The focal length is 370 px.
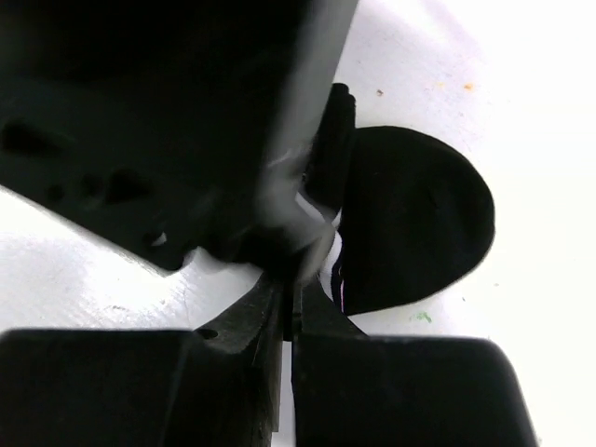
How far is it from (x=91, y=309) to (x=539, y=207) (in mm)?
205

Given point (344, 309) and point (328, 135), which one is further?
point (344, 309)

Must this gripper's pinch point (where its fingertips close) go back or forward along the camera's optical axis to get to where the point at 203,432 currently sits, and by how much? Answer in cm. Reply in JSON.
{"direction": "back", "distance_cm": 11.0}

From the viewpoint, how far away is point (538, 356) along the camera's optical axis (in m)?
0.171

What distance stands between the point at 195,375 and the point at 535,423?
0.643 ft

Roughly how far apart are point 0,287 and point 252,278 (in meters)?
0.099

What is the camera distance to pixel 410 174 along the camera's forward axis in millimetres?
160

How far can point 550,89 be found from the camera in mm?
175

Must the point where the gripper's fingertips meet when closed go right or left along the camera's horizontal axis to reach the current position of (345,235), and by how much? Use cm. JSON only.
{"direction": "right", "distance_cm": 2.2}

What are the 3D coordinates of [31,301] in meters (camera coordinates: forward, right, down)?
(0.144, -0.110, 0.032)

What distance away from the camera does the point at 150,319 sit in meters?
0.150

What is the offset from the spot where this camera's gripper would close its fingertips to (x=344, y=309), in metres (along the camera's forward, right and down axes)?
(0.006, 0.022, 0.019)

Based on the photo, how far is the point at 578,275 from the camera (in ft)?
0.573

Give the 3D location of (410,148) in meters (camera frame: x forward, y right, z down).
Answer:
(0.160, 0.046, -0.032)

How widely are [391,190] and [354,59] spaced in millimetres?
62

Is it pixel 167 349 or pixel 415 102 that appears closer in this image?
pixel 167 349

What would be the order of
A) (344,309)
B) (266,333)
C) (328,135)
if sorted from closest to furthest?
(266,333) < (328,135) < (344,309)

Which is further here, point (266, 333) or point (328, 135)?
point (328, 135)

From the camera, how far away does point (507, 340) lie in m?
0.169

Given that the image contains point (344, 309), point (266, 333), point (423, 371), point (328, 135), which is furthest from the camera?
point (344, 309)

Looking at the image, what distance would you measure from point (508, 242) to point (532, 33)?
102 millimetres

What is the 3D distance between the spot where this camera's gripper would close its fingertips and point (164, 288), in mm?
54

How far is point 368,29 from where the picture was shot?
0.540 ft

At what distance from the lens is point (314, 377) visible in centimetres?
3.1

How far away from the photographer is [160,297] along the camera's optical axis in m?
0.151

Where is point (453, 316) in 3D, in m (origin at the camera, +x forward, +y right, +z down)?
(0.166, 0.068, 0.043)

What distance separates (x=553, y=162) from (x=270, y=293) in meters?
0.155
